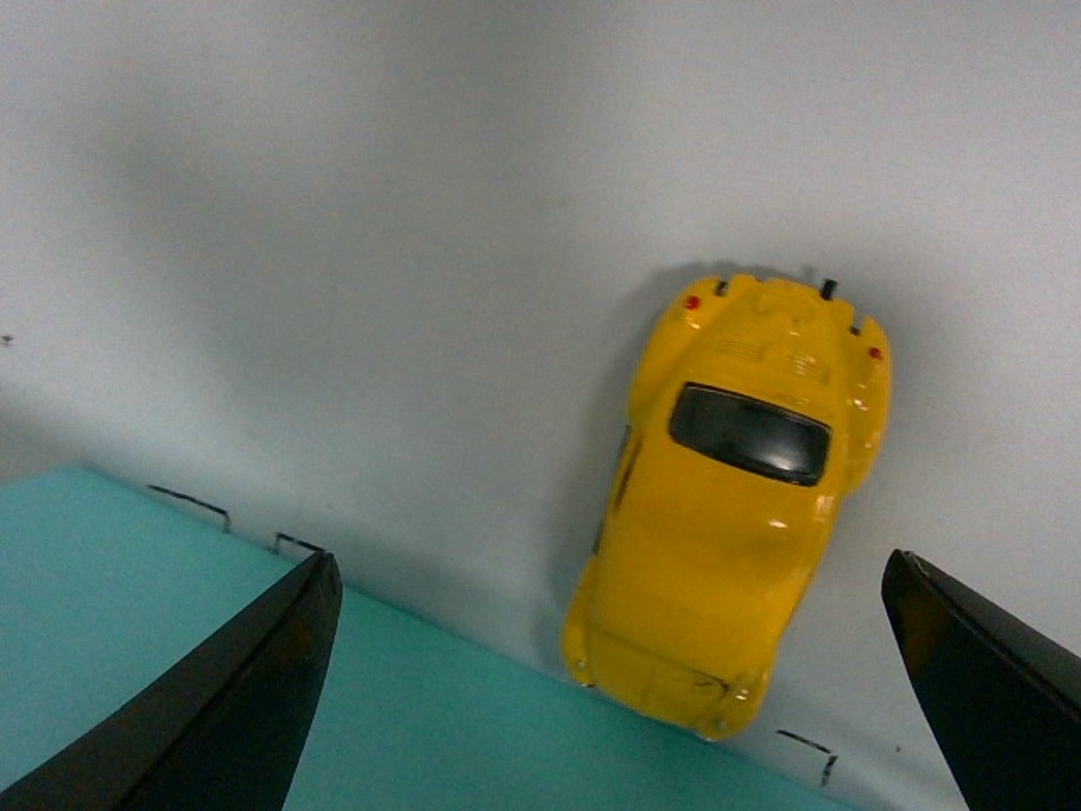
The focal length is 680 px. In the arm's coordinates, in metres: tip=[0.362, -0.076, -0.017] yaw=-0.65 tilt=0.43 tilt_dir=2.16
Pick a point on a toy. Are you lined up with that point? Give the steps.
Toy: pixel (735, 497)
Going straight down, the gripper lands at: (630, 506)
Offset right in the picture ≈ 0.017 m
Offset up in the picture ≈ 0.006 m
Picture right, in the arm's axes = (cos(yaw), sin(yaw)) = (cos(-0.65), sin(-0.65)) = (0.796, -0.605)
Picture up, in the arm's axes = (-sin(yaw), cos(yaw)) = (0.605, 0.796)
Move = offset right × picture right + offset up × picture up = 0.017 × (0.796, -0.605) + 0.006 × (0.605, 0.796) = (0.017, -0.006) m
Goal = tip + move = (0.362, -0.076) + (0.017, -0.006) = (0.379, -0.082) m
Distance to move = √(0.017² + (-0.006)²) = 0.018 m
Lined up (within 0.02 m)? 0.018 < 0.02, so yes
